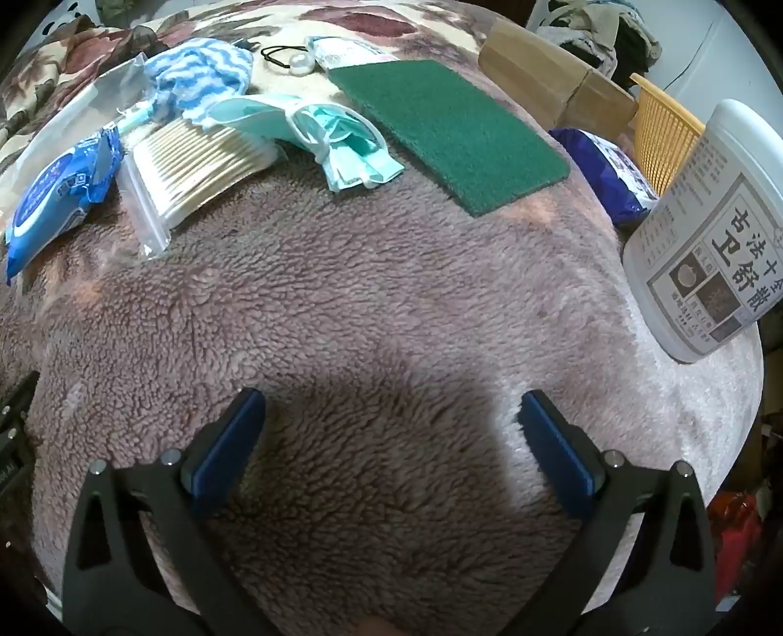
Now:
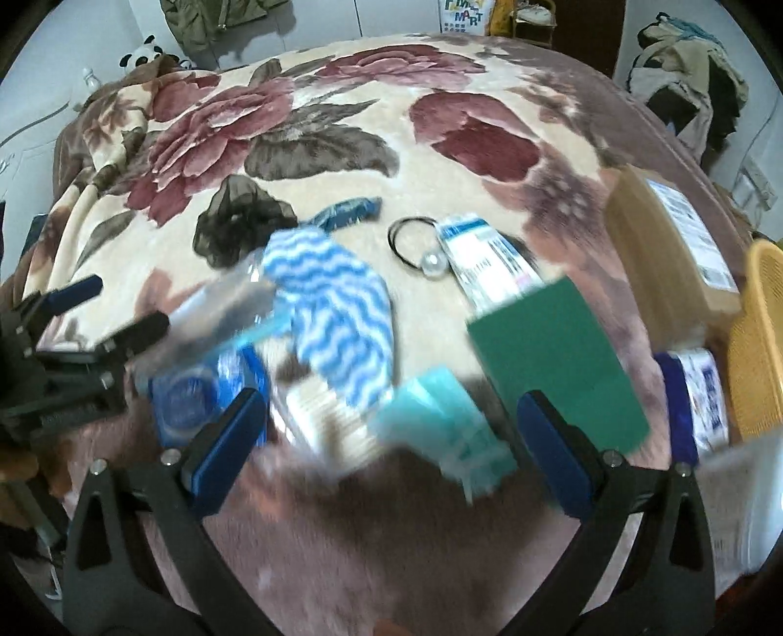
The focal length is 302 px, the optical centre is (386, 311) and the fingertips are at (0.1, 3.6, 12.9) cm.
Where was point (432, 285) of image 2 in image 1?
[298, 79]
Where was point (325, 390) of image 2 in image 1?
[177, 125]
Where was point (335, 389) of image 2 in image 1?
[186, 113]
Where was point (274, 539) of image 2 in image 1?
[88, 340]
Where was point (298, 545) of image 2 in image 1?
[111, 339]
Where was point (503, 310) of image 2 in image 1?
[364, 65]
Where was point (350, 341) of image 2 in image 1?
[208, 74]
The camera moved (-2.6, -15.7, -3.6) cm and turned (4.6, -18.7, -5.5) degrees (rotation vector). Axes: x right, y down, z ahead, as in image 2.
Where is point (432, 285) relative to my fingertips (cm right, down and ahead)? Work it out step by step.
Match in image 1: (298, 79)
Lens distortion: too large to triangulate
Depth by eye ≈ 24.6 cm
Right of the camera = (x − centre x) × depth ÷ focal length = (432 − 386) × 24.6 ÷ 302 = 3.7 cm
Down from the camera = (y − centre y) × depth ÷ focal length = (285 − 311) × 24.6 ÷ 302 = -2.1 cm
Offset = (right, down, depth) − fingertips = (3.7, -2.1, 24.6) − (0.1, 3.6, 12.9) = (3.6, -5.7, 11.7) cm
Between the fingers? no
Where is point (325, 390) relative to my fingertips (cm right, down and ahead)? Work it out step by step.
Match in image 1: (177, 125)
Lens distortion: too large to triangulate
Depth by eye ≈ 19.8 cm
Right of the camera ≈ -4.2 cm
Down from the camera ≈ 5.3 cm
Offset = (right, down, depth) − fingertips = (-4.2, 5.3, 19.8) − (0.1, 3.6, 12.9) = (-4.3, 1.7, 6.9) cm
Between the fingers? no
